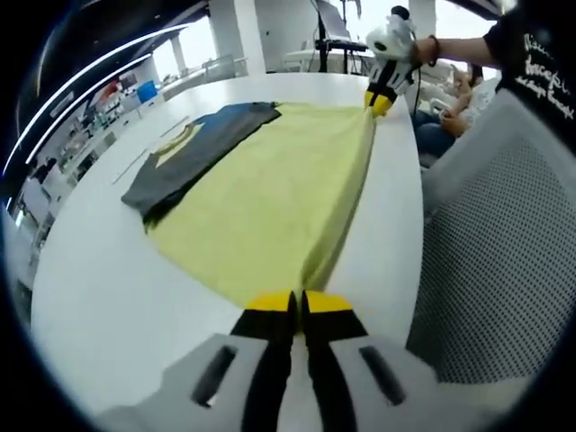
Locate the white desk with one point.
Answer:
[99,288]

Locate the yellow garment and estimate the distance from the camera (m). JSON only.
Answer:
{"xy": [270, 202], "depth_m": 0.195}

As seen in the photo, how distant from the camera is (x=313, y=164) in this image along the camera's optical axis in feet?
0.748

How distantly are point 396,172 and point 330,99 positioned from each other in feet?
0.899

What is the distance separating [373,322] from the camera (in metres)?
0.115

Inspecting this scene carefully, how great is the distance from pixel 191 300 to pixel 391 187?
0.772 feet

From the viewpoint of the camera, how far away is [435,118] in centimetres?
69.3

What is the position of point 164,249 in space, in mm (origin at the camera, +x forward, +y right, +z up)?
(171, -147, -43)

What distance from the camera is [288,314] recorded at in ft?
0.281

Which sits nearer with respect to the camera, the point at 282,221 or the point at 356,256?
the point at 356,256

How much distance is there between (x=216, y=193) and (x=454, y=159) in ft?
0.939

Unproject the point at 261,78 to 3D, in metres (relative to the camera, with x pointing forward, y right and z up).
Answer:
(0.630, -0.143, 0.542)

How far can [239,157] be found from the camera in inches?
10.10

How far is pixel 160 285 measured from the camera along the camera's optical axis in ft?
0.476

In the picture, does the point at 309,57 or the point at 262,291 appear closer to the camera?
the point at 262,291

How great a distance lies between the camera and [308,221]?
0.572 feet

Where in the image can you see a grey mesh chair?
[486, 261]

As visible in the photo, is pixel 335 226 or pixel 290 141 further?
pixel 290 141

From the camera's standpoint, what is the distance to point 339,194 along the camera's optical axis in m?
0.186

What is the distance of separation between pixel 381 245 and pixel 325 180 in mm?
93
